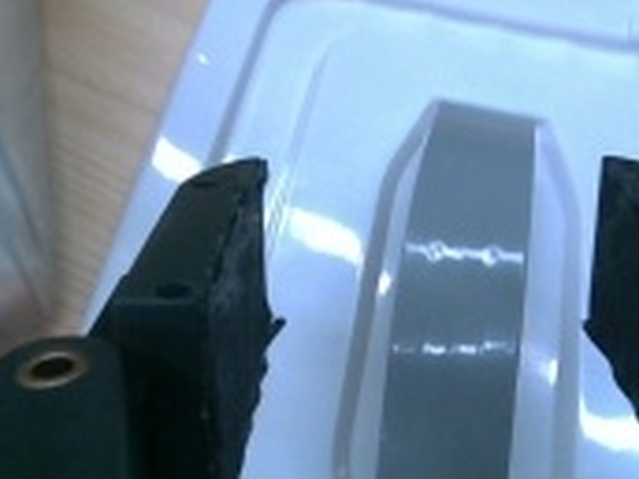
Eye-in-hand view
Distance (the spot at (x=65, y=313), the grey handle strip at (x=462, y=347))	10cm
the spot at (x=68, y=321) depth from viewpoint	20cm
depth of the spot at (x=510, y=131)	18cm
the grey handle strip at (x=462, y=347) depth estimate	15cm
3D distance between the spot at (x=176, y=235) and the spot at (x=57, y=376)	2cm
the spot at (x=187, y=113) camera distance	22cm
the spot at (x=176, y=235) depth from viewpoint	8cm
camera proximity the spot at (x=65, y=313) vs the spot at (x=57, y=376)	the spot at (x=57, y=376)
